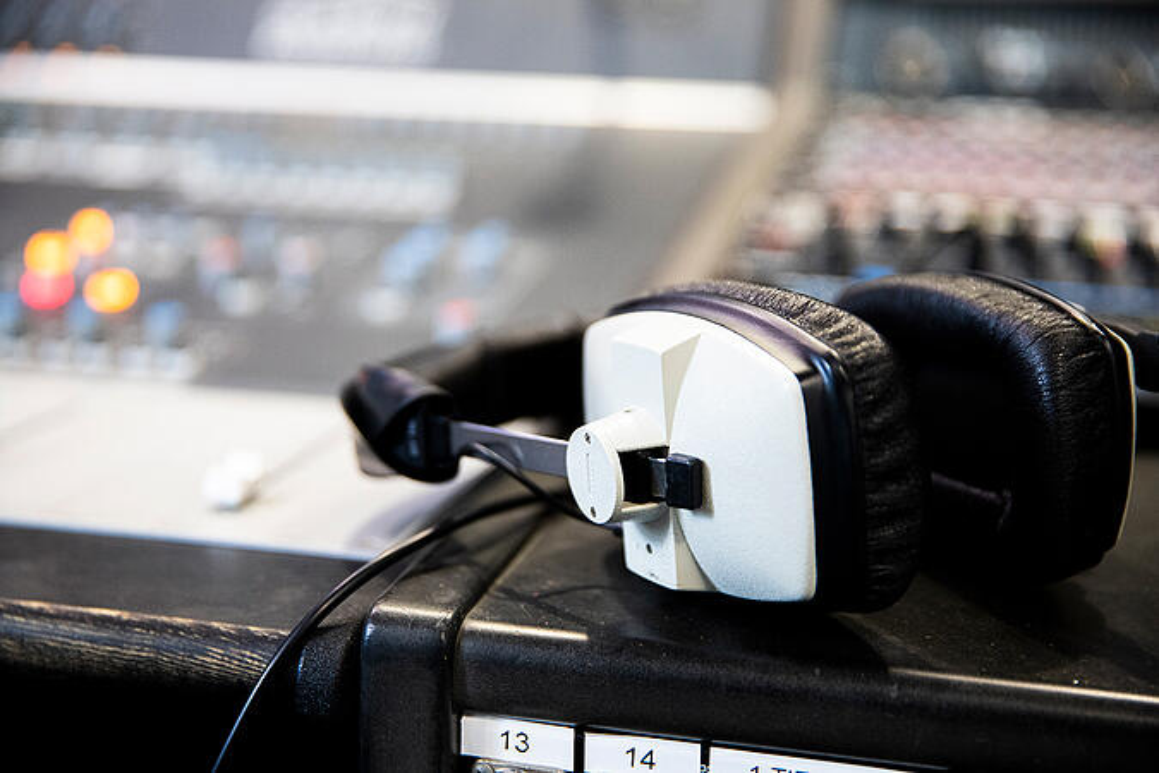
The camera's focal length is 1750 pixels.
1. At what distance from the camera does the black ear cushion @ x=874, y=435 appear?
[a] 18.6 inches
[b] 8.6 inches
[a] 18.6 inches
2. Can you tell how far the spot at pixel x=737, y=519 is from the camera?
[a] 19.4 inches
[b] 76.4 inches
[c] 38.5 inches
[a] 19.4 inches
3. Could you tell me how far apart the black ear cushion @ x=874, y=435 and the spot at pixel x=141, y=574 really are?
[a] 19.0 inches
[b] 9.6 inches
[b] 9.6 inches
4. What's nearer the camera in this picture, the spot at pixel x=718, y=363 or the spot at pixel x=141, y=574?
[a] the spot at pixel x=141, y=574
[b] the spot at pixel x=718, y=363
[b] the spot at pixel x=718, y=363
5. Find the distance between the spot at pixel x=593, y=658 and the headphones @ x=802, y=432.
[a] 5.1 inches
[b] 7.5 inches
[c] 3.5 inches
[c] 3.5 inches
